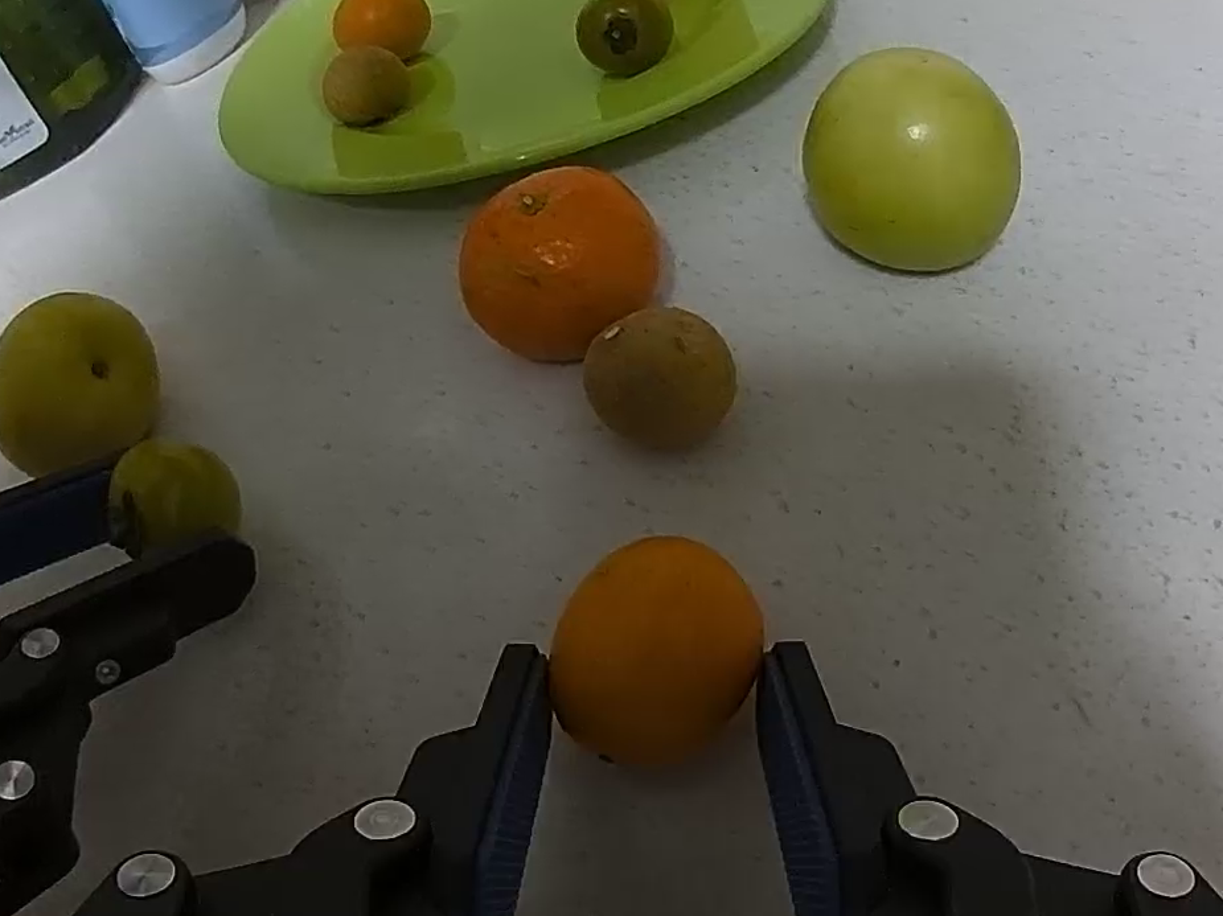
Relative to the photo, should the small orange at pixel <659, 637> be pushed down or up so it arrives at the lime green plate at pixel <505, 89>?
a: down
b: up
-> b
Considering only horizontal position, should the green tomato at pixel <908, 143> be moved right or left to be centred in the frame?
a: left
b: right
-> a
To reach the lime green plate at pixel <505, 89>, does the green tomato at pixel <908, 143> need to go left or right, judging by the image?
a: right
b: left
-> b
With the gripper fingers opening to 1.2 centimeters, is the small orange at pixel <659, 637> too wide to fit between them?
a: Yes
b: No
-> a
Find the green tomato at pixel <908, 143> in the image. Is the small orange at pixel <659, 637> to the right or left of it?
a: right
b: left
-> b
